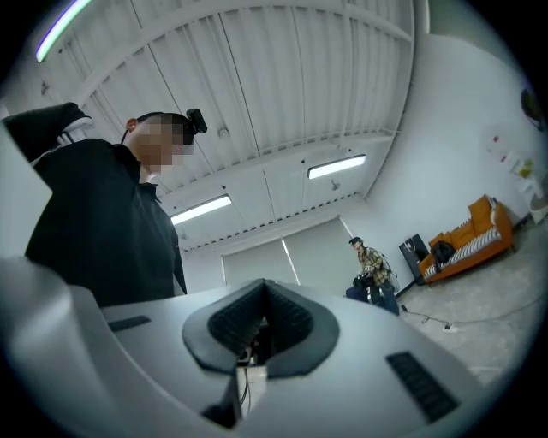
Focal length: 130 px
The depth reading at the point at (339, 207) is 3.41 m.
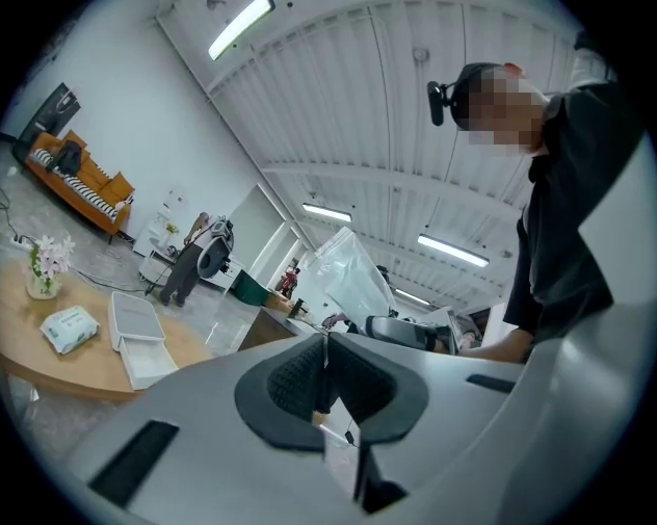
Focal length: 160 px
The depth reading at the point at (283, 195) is 3.85 m.
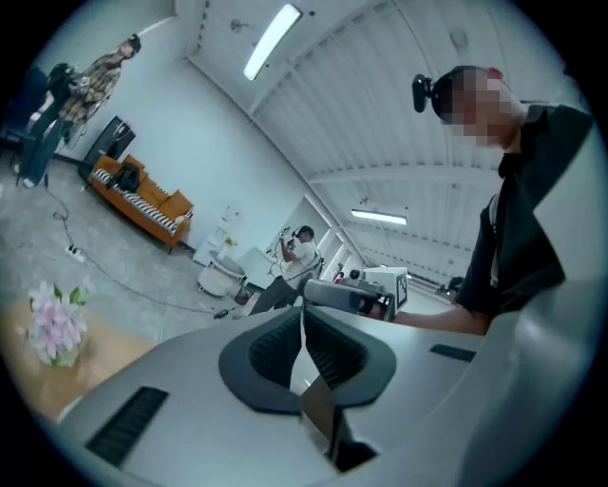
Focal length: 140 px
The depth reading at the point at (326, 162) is 2.64 m.
